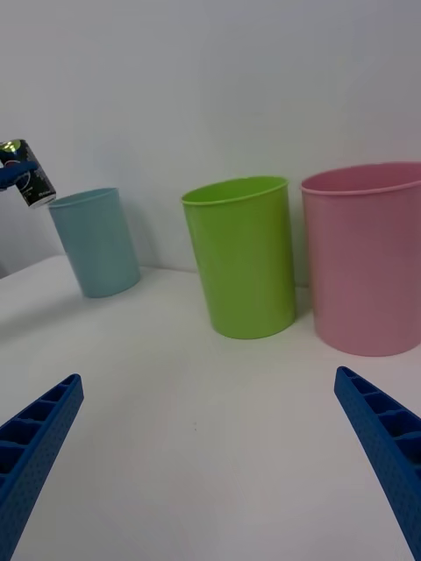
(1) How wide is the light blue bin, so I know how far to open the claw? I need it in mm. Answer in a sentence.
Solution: The width of the light blue bin is 141 millimeters.
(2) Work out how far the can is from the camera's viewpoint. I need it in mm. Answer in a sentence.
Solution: Seen from the camera, the can lies at a depth of 525 millimeters.
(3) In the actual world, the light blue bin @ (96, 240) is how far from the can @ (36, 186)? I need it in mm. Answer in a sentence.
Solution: As the crow flies, the light blue bin to the can is 194 millimeters.
